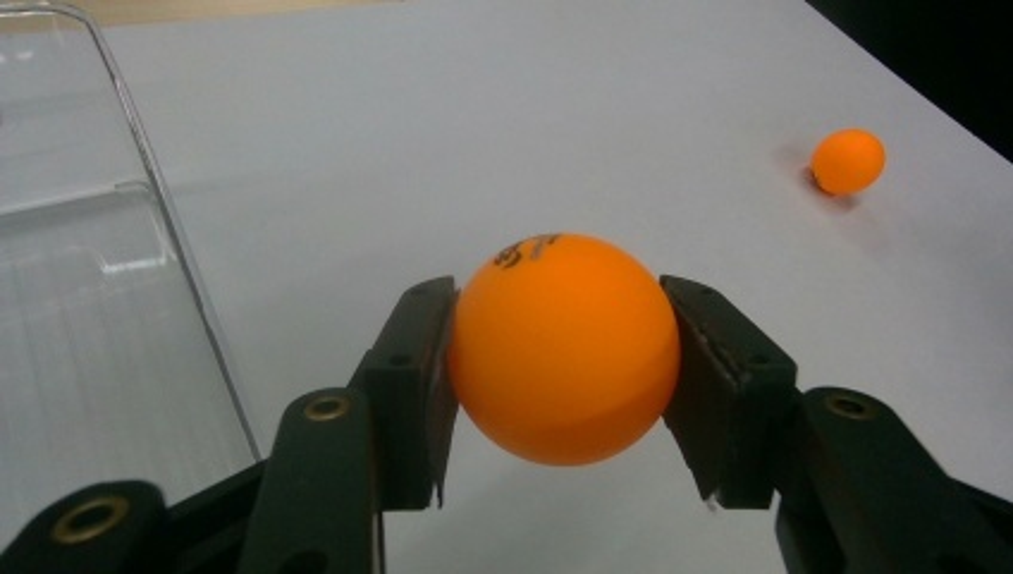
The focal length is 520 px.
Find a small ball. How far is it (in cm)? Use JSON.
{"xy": [849, 161], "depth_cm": 31.0}
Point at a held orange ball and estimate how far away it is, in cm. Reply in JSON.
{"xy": [567, 352], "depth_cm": 6.9}
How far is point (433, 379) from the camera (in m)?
0.077
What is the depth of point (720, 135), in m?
0.343
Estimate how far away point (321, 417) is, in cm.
6.7
